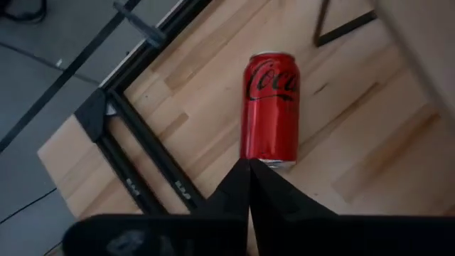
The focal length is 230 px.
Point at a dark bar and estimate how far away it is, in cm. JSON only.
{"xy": [169, 168], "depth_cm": 30.5}
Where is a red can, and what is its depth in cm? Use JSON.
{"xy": [269, 143], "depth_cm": 22.6}
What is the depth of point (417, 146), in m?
0.25
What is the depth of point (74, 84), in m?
1.50
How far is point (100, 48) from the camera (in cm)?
147.8
